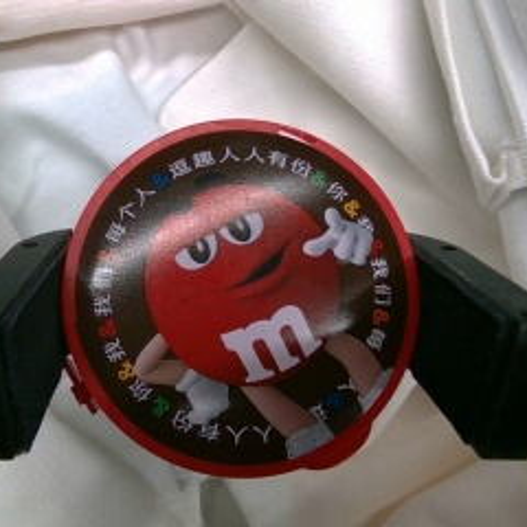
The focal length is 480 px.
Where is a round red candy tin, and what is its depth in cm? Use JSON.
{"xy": [242, 282], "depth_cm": 8.0}
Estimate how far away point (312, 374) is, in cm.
7.8
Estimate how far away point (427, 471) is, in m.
0.15
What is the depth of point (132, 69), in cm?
19.3
